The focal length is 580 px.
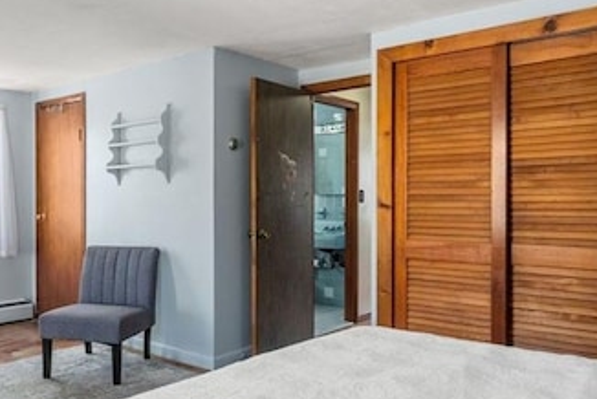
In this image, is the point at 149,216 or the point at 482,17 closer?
the point at 482,17

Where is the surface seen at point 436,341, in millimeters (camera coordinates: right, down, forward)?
(489, 526, 2218)

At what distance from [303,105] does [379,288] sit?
1707 mm

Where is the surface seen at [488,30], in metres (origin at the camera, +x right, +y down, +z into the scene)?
(1.00, -0.92, 3.48)

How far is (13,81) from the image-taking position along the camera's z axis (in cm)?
485

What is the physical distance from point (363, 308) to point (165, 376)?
2.72 metres

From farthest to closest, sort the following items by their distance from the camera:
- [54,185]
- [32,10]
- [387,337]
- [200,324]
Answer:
1. [54,185]
2. [200,324]
3. [32,10]
4. [387,337]

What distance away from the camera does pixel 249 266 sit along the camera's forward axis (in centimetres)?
431

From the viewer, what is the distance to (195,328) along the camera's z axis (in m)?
4.09

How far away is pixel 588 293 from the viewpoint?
3199 millimetres

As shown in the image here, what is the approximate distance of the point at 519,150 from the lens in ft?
11.1

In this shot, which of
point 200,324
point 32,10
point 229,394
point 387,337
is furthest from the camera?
point 200,324

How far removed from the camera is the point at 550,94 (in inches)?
131

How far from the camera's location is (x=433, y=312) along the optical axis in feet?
11.8

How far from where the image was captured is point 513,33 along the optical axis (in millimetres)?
3406

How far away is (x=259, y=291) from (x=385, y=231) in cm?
99

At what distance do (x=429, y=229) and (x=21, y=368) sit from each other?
2.89 m

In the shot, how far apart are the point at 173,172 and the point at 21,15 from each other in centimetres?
154

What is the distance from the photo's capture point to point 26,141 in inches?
212

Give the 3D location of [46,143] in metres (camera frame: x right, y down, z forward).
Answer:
(-2.44, -0.55, 5.28)

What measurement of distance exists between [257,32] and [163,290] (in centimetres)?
199

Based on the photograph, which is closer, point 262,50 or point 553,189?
point 553,189

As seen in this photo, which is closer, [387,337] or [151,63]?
[387,337]
